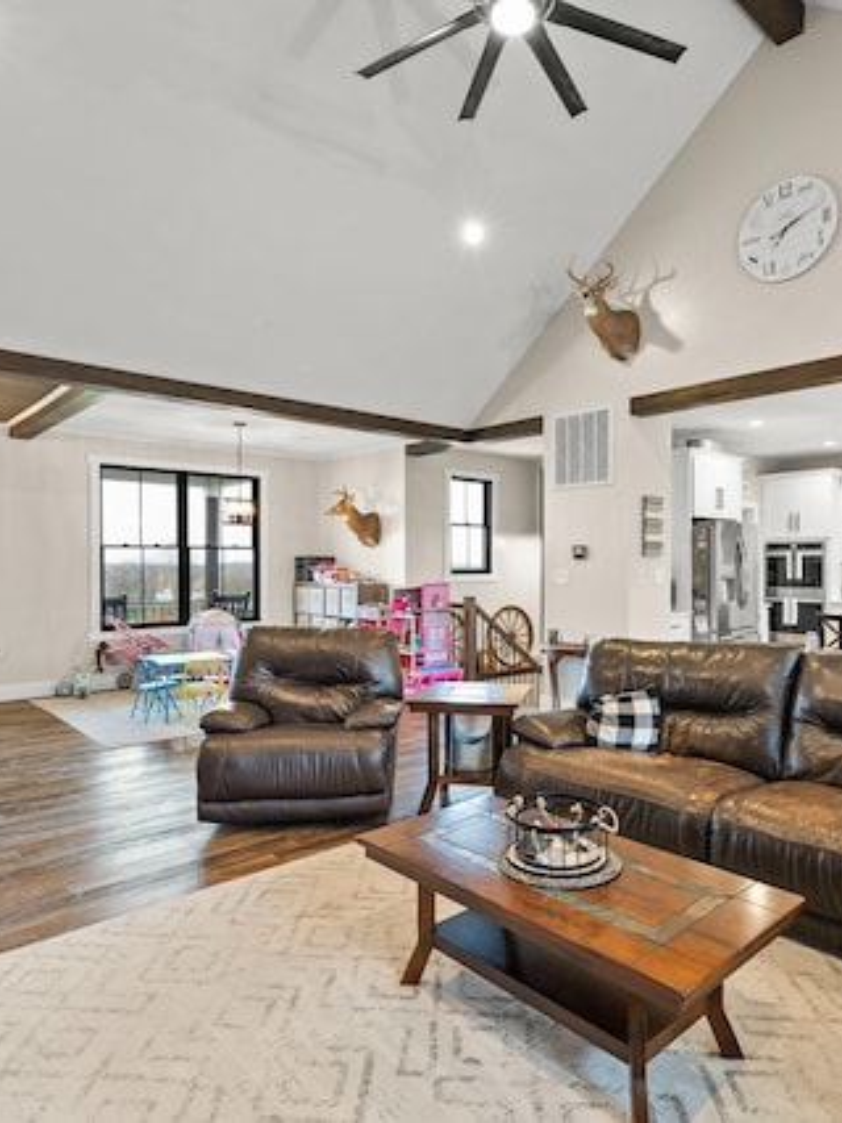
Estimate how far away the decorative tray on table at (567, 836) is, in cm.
216.4
